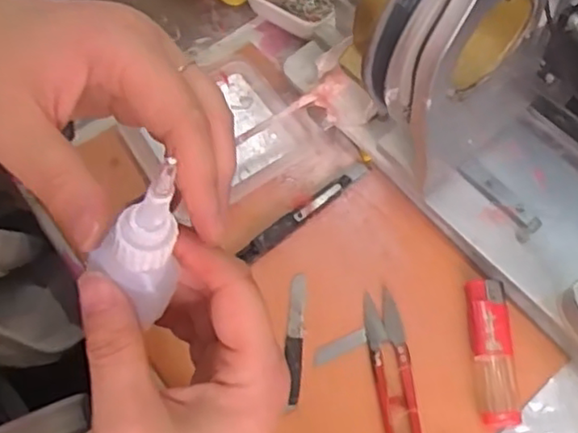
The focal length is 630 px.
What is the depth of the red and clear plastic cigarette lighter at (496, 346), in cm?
36.5
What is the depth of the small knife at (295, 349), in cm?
37.6
